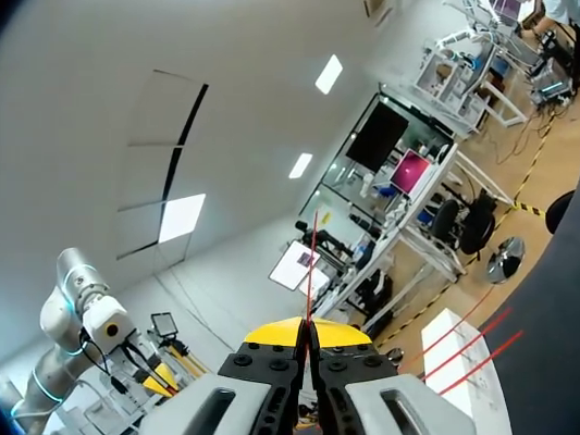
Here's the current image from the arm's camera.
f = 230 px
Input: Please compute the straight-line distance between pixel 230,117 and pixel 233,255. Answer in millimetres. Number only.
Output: 2392
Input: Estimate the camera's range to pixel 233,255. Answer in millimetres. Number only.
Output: 3845
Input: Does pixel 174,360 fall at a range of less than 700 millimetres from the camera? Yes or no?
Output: No
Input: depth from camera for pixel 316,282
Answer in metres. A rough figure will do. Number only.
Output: 2.55
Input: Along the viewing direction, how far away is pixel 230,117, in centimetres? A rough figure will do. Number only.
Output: 216
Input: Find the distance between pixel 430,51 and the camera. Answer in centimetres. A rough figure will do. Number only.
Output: 290
